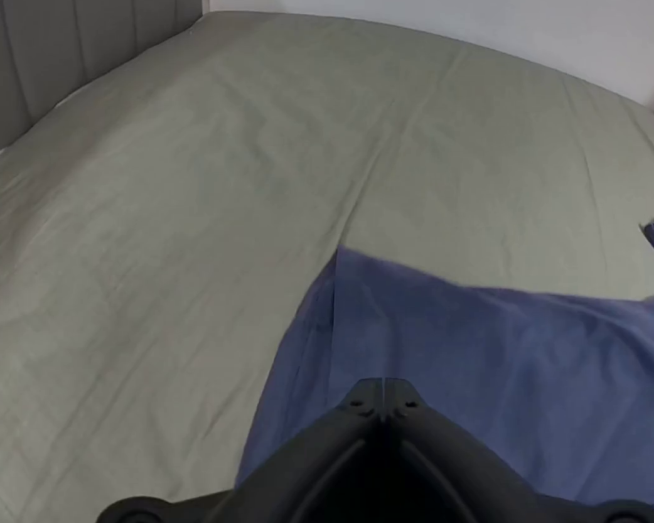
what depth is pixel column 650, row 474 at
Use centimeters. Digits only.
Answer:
16.3
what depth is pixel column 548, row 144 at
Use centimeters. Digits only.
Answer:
45.3
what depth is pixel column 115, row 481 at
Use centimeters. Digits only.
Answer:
17.7
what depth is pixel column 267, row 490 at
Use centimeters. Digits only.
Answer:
6.1
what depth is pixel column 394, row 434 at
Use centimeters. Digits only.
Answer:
8.1
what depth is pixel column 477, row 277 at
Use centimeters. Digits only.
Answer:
29.0
